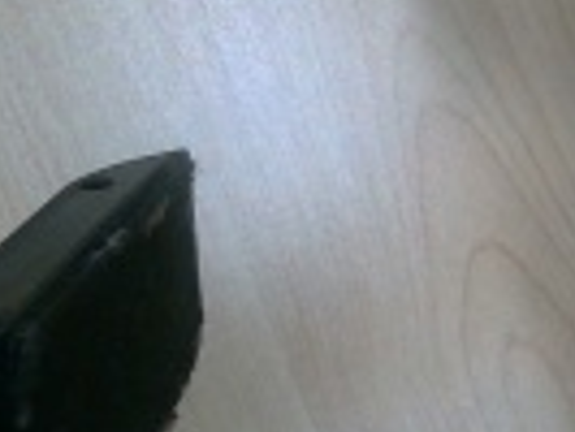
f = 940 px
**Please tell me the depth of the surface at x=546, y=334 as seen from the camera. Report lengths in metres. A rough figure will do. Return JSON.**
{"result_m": 0.19}

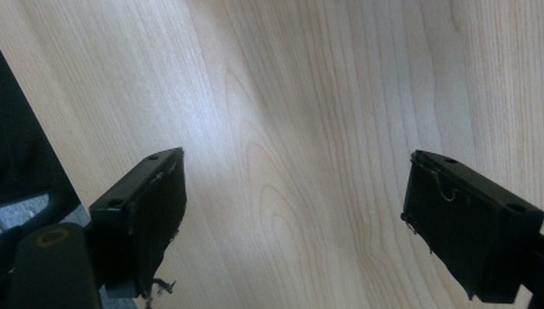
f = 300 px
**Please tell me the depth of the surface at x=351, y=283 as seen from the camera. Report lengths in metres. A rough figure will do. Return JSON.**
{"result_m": 0.21}

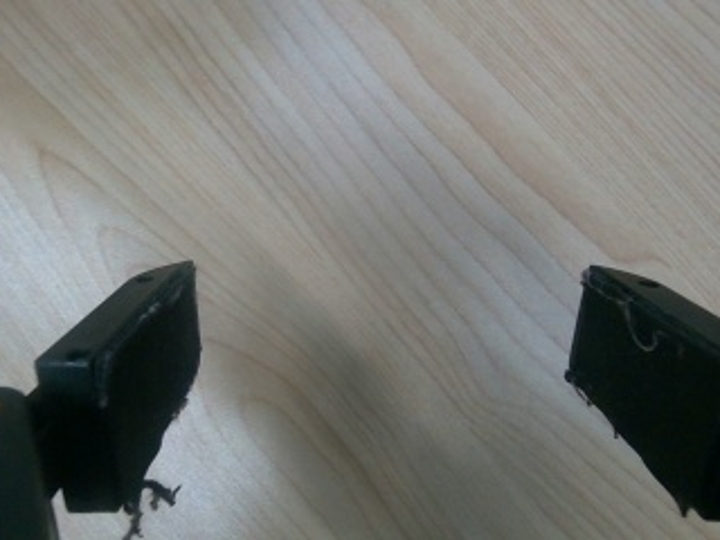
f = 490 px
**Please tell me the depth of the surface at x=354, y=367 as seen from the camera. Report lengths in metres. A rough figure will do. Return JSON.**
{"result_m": 0.15}

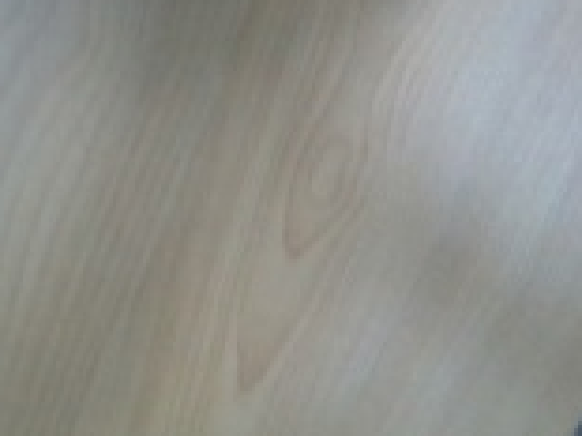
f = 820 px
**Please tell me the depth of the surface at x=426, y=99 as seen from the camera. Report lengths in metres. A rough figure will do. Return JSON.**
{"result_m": 0.28}

